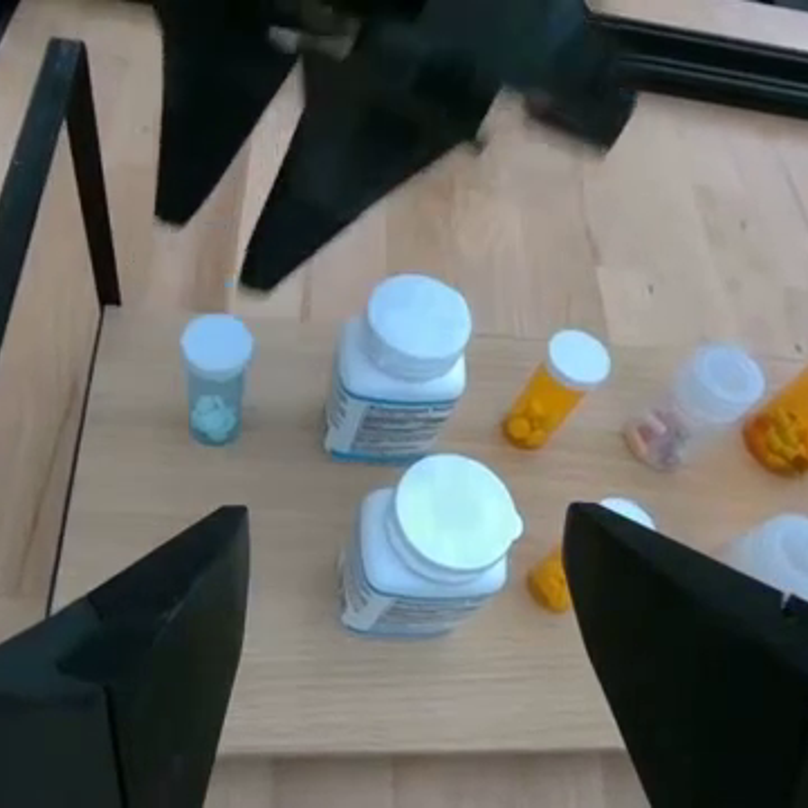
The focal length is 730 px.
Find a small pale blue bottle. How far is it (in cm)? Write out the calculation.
Pixel: (214, 335)
Endpoints: (187, 380), (243, 380)
Apparent size = 243 - 187 = 56 px
True size ≈ 2.1 cm
Distance = focal length * true size / apparent size = 730 * 2.1 / 56 = 27.4 cm
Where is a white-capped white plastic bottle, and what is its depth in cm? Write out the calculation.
Pixel: (400, 384)
Endpoints: (338, 359), (465, 383)
Apparent size = sqrt((465 - 338)^2 + (383 - 359)^2) = 129 px
True size ≈ 5.0 cm
Distance = focal length * true size / apparent size = 730 * 5.0 / 129 = 28.3 cm
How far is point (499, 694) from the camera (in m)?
0.28
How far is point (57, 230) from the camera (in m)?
0.23
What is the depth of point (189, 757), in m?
0.08
